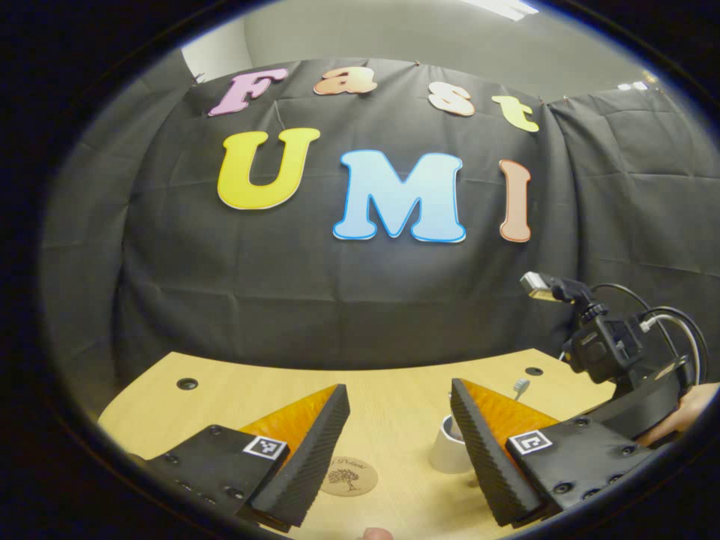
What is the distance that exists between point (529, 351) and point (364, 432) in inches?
28.68

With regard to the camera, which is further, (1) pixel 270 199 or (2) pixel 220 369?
(1) pixel 270 199

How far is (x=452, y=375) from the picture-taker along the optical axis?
1.918ft

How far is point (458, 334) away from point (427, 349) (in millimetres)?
126

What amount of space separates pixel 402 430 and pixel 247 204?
81.1 cm

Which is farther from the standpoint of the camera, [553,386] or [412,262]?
[412,262]

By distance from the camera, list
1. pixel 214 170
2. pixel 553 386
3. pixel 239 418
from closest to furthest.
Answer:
1. pixel 239 418
2. pixel 553 386
3. pixel 214 170

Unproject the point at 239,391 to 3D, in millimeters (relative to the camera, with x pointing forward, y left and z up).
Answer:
(454, 302, -319)

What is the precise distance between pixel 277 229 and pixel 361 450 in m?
0.68

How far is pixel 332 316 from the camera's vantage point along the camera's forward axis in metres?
0.71

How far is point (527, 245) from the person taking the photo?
76.1 cm

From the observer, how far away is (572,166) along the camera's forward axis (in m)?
0.74

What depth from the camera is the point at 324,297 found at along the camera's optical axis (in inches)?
27.91

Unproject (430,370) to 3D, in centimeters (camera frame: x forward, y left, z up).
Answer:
(62.7, -19.9, -33.8)

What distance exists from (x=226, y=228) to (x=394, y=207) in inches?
21.54

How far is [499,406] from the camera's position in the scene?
0.284 feet

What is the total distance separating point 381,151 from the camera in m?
0.74

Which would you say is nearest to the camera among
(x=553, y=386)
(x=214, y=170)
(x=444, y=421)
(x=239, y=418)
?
(x=444, y=421)

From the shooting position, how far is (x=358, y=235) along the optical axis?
2.387ft

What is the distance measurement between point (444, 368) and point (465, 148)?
2.924 ft

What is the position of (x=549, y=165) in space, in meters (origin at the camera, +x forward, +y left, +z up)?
(0.755, -0.852, 0.580)

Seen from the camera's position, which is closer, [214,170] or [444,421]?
[444,421]

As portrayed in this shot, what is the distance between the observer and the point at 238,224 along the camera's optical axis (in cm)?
69.2
